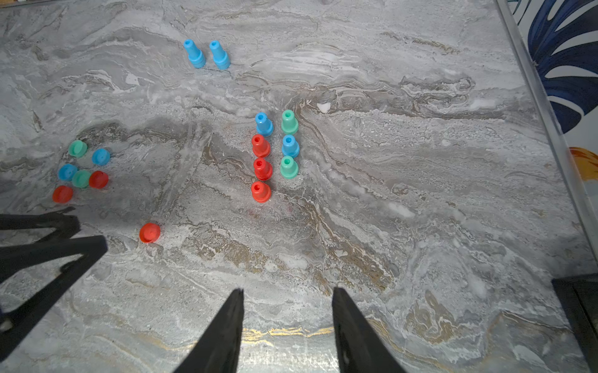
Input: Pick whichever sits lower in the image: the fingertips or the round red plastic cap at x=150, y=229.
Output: The fingertips are lower in the image.
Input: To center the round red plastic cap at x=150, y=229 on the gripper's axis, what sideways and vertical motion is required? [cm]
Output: You'd move 20.0 centimeters left and 10.2 centimeters down.
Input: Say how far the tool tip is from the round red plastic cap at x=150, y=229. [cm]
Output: Looks like 28.4 centimeters.
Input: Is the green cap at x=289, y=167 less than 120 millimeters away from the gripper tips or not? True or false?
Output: False.
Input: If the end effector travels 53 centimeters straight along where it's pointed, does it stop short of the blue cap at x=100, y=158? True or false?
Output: False.
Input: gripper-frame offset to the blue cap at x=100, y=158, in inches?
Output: It's 12.2 inches left, 1.3 inches down and 10.0 inches forward.
